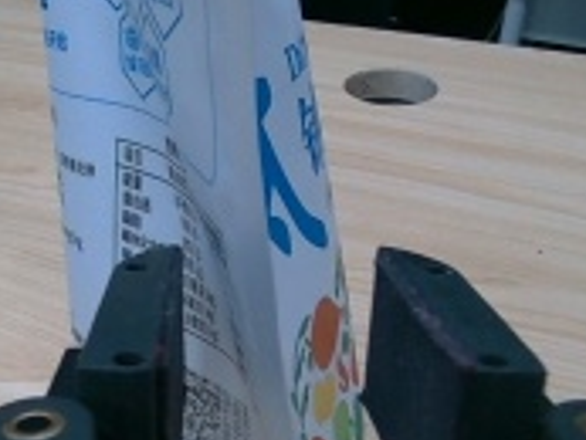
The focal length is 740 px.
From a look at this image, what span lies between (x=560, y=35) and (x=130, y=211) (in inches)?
62.48

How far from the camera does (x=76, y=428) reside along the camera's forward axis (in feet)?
0.21

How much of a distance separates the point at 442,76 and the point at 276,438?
0.34 m

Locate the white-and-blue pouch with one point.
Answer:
(215,184)

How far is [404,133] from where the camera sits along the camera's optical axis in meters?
0.36

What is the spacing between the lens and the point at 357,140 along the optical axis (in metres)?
0.36

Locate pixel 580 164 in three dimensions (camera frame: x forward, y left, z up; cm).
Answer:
(33.8, -12.4, 2.3)

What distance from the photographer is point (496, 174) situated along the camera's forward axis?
1.084 feet

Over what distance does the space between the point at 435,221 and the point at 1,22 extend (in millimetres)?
356

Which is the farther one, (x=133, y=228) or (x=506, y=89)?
(x=506, y=89)

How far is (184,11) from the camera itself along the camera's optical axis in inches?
4.35

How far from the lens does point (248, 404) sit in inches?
4.58

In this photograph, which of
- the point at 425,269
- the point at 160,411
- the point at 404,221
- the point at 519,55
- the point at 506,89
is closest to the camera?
the point at 160,411

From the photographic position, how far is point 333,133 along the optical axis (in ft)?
1.19

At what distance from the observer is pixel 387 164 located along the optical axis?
1.108 ft

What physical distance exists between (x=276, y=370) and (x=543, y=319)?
0.16 meters

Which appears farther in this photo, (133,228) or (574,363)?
(574,363)

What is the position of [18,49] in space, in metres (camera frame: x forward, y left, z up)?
(0.462, 0.174, 0.108)
